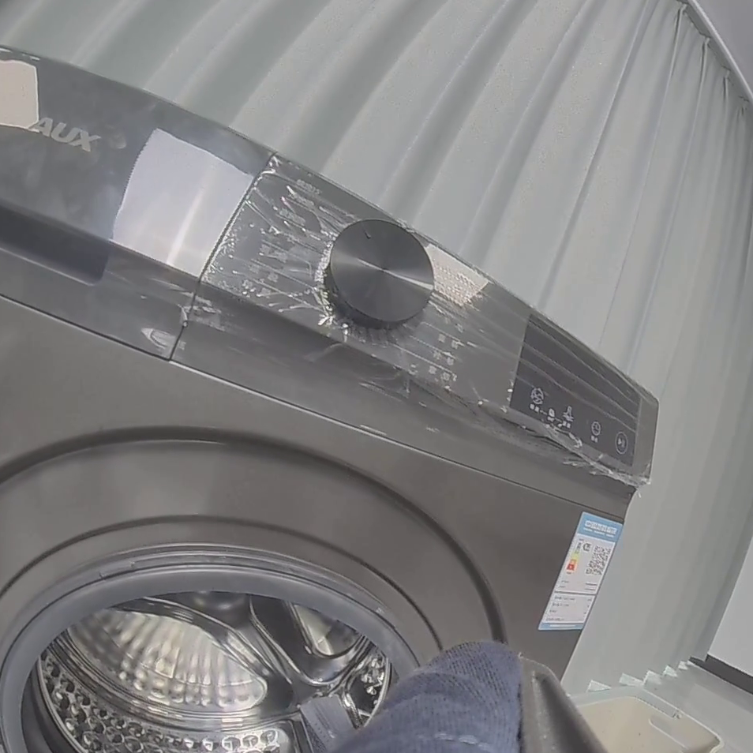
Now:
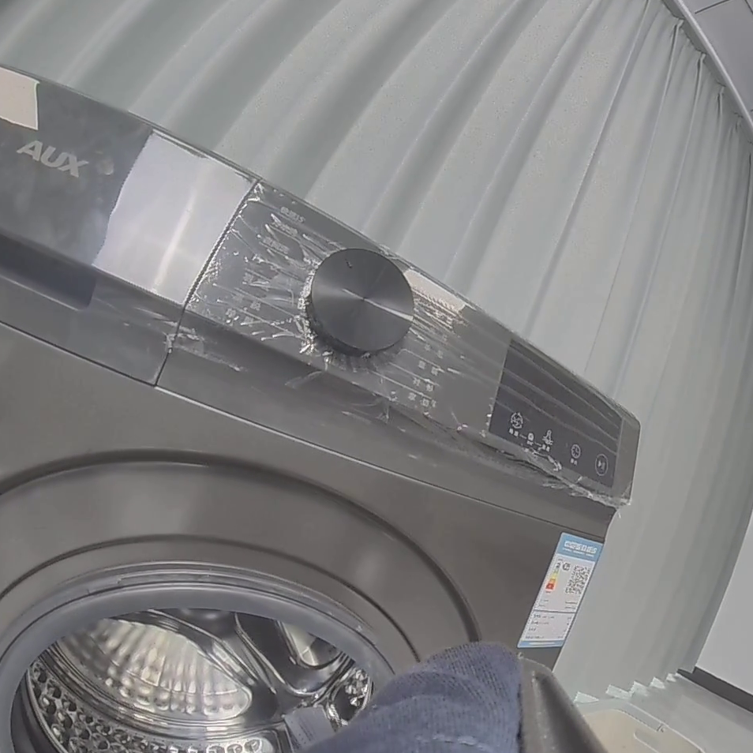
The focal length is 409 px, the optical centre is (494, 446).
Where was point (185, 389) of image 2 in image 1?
[201, 363]
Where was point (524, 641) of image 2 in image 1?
[545, 623]
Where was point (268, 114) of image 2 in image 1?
[273, 103]
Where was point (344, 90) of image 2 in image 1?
[349, 77]
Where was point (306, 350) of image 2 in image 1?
[325, 322]
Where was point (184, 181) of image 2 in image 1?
[199, 155]
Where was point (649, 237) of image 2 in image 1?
[658, 222]
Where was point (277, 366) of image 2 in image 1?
[295, 339]
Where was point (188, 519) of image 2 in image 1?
[204, 499]
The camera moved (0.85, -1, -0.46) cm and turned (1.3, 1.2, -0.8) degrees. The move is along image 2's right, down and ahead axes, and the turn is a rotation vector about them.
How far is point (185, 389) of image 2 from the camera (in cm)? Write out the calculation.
In image 1: (201, 363)
Lens distortion: too large to triangulate
Depth ≈ 17.1 cm
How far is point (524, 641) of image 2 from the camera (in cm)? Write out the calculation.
In image 1: (545, 623)
Lens distortion: too large to triangulate
Depth ≈ 34.0 cm
